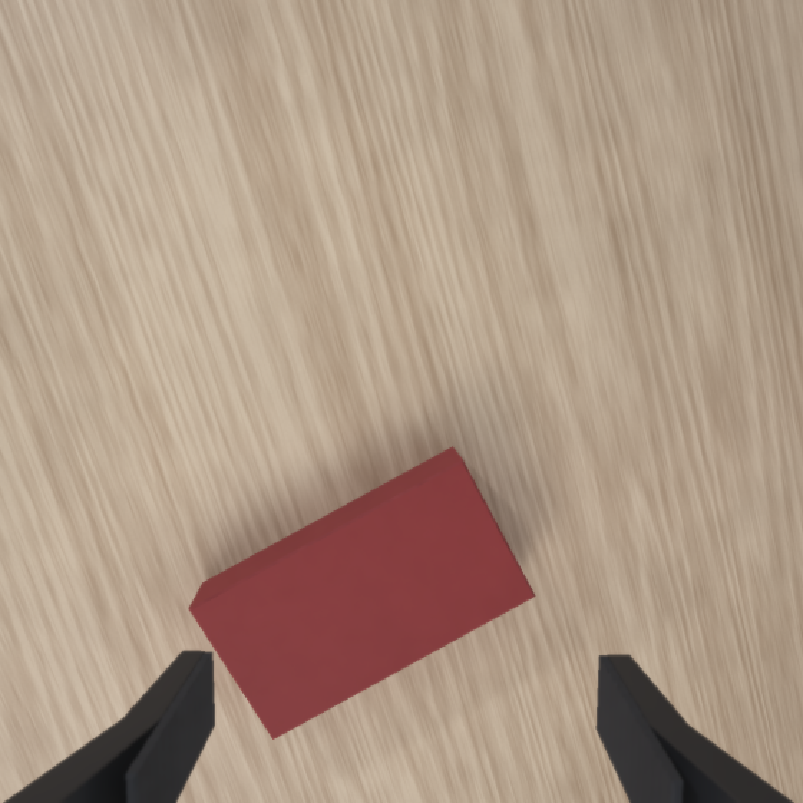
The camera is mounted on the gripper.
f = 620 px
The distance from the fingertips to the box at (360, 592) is 79 mm.
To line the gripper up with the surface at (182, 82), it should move 73 mm left and 154 mm up.
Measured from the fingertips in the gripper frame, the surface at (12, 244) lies 129 mm left, 102 mm up and 84 mm forward.
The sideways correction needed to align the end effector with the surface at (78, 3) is 103 mm left.
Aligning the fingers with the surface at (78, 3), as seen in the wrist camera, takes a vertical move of 176 mm up.
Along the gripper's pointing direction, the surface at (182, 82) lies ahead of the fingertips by 88 mm.
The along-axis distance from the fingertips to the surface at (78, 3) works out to 84 mm.
